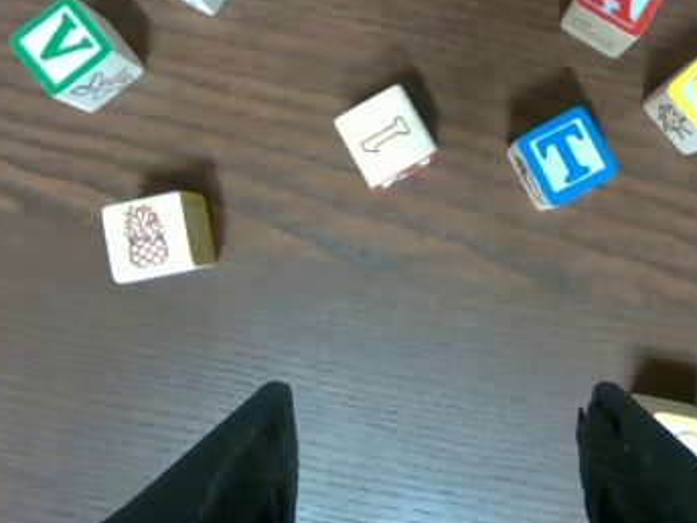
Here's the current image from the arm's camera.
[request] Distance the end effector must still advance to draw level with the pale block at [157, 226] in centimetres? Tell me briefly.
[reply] About 14.5 cm, forward only.
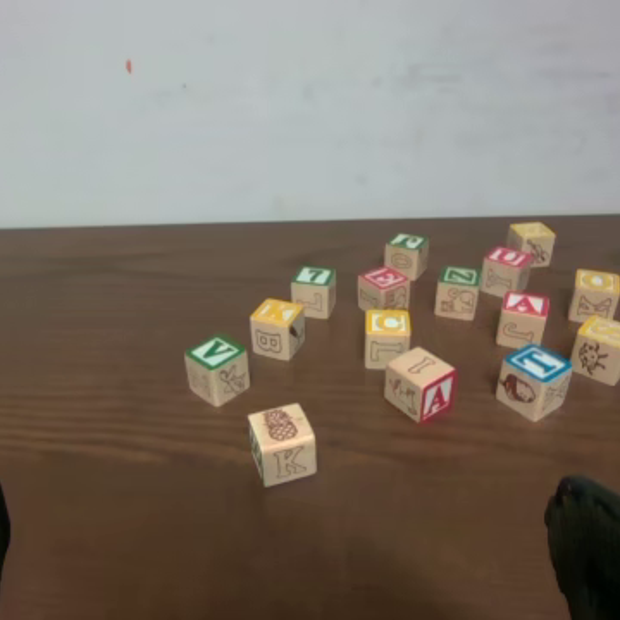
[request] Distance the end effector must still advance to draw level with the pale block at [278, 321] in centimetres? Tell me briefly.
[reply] About 27.7 cm, forward only.
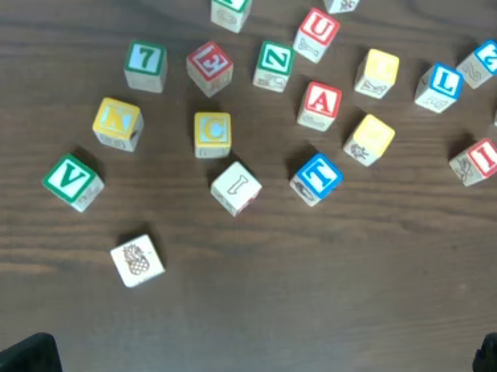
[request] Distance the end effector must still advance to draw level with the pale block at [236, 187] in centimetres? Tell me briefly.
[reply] About 25.0 cm, forward only.
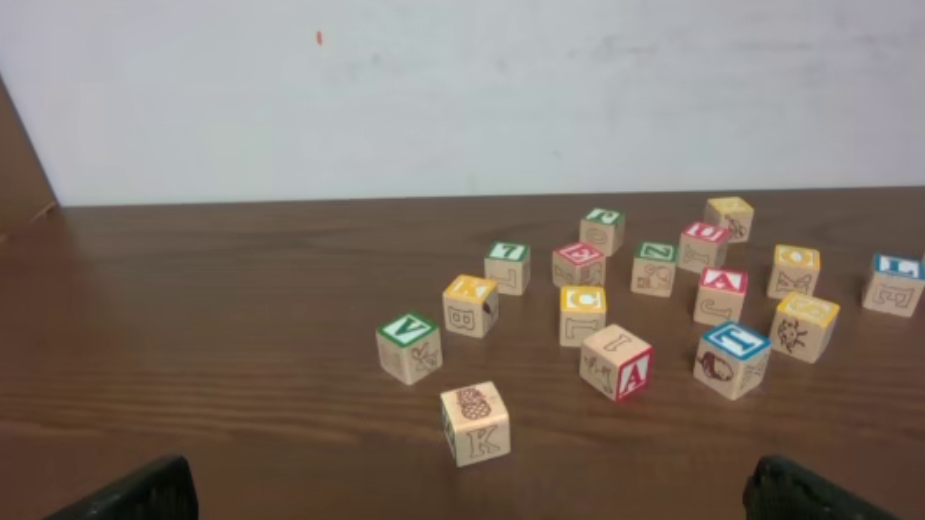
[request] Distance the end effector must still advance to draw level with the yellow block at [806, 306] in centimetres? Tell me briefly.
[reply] About 24.9 cm, forward only.
